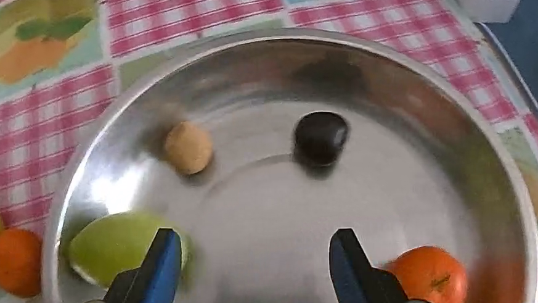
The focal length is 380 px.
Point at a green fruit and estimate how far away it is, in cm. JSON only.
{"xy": [115, 252], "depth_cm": 14.9}
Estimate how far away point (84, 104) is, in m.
0.227
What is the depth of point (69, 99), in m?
0.230
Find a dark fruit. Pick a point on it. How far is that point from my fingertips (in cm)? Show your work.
Where the fingertips would meet: pixel (255, 246), depth ≈ 12.9 cm
Dark fruit: pixel (320, 137), depth ≈ 18.7 cm
Forward = object depth − fingertip depth = 18.7 − 12.9 = 5.8 cm
Right of the fingertips ≈ 3.3 cm
Down from the fingertips ≈ -3.9 cm
Distance = √(forward² + right² + down²) = √(5.8² + 3.3² + (-3.9)²) = 7.7 cm
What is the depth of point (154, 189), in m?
0.197
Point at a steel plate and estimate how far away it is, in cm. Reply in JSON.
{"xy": [378, 87], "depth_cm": 20.0}
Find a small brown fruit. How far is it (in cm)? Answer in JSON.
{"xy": [189, 147], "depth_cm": 18.8}
